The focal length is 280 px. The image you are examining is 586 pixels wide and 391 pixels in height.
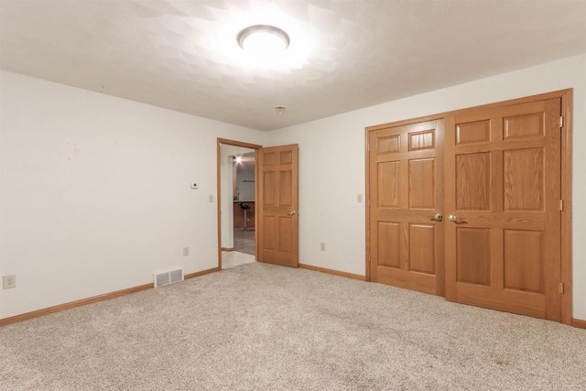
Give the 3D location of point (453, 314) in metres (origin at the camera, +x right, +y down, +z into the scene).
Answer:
(1.55, 1.15, 2.71)

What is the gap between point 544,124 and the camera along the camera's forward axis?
2.58m

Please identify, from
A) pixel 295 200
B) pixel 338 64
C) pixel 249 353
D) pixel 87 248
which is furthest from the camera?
pixel 295 200

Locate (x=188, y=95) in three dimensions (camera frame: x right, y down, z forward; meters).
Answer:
(-1.23, -1.17, 3.31)

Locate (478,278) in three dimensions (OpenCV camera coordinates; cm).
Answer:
(192, 86, 291)

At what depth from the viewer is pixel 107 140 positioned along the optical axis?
3.28 m

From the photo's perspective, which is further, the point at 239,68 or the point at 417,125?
the point at 417,125

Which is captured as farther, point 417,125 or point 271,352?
point 417,125

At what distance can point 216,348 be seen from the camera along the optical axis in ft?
7.01

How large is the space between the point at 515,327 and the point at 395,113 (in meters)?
2.55

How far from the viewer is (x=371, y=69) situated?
2.65 metres

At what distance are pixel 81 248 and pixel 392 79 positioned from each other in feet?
12.3

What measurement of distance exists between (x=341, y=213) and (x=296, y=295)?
4.54 feet

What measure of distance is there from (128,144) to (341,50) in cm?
272

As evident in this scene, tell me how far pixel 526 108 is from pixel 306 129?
109 inches

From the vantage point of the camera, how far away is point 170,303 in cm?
307

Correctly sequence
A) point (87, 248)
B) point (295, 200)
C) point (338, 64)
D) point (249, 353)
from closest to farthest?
point (249, 353)
point (338, 64)
point (87, 248)
point (295, 200)

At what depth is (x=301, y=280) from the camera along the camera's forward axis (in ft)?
12.7

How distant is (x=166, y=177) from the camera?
12.5 ft

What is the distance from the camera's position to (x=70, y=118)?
300 centimetres

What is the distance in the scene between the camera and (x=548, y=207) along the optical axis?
2.56 meters

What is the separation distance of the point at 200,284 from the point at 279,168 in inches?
85.8

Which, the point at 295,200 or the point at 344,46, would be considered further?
the point at 295,200
